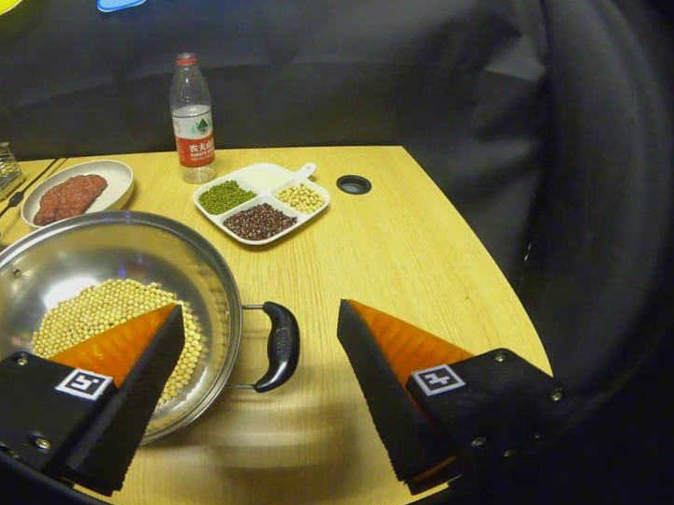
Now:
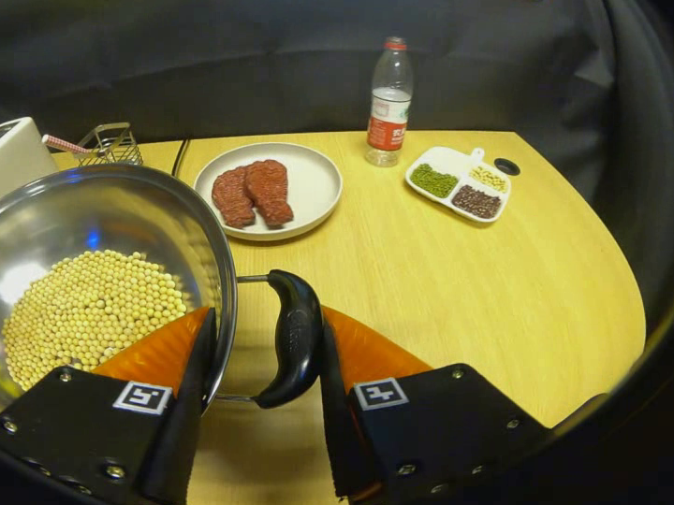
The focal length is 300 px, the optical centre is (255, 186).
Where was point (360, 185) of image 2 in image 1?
[155, 200]
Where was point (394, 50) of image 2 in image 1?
[185, 65]
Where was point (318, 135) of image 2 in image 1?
[165, 153]
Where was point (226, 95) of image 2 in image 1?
[88, 119]
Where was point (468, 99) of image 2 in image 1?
[329, 110]
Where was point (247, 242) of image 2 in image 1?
hidden
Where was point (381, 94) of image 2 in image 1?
[175, 111]
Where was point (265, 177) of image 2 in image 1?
[80, 188]
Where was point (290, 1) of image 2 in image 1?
[132, 31]
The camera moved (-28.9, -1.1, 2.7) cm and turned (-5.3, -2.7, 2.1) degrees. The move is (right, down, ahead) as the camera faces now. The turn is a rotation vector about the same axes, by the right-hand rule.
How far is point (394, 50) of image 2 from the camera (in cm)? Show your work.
Match in image 1: (185, 65)
Lens distortion: too large to triangulate
Estimated depth: about 35.3 cm
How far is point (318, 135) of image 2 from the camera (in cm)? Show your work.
Match in image 1: (165, 153)
Lens distortion: too large to triangulate
Estimated depth: about 55.8 cm
